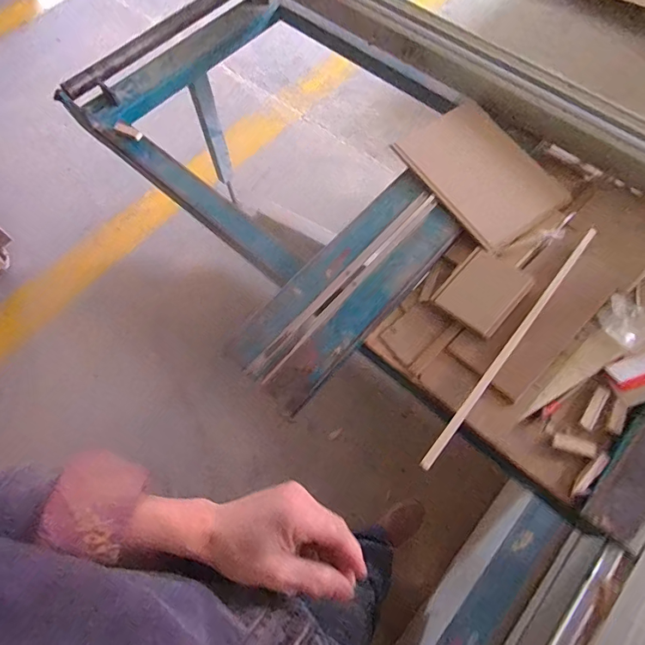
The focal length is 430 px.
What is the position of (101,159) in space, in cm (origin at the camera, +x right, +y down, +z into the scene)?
(-97.1, -71.5, 189.5)

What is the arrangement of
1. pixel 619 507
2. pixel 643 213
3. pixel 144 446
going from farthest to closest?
1. pixel 144 446
2. pixel 643 213
3. pixel 619 507

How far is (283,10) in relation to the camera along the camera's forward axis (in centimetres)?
103.7

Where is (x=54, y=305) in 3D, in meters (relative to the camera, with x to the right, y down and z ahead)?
(-1.066, -0.066, 1.716)

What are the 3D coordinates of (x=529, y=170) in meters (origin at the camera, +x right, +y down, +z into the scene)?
(0.380, -0.280, 0.794)

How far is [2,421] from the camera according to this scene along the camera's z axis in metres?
1.455

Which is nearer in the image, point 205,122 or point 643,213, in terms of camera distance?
point 643,213

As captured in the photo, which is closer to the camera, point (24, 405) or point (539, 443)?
point (539, 443)

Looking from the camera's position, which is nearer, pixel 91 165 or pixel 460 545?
pixel 460 545

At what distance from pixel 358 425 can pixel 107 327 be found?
3.316 ft

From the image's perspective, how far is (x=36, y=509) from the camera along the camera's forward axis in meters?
0.333

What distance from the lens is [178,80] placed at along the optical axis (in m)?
0.921

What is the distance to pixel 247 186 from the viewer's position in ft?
5.849

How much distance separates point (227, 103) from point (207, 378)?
1.329m

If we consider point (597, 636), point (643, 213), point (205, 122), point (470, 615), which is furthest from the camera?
point (205, 122)

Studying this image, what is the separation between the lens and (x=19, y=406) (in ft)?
4.860

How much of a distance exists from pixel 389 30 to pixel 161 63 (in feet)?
1.666

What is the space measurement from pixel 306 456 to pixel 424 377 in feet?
2.727

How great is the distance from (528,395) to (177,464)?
1152 mm

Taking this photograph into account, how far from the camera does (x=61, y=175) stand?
188.3cm

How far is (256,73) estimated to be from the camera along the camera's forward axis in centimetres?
210.5

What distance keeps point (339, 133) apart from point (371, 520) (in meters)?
1.591

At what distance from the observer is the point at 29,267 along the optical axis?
1.663 metres
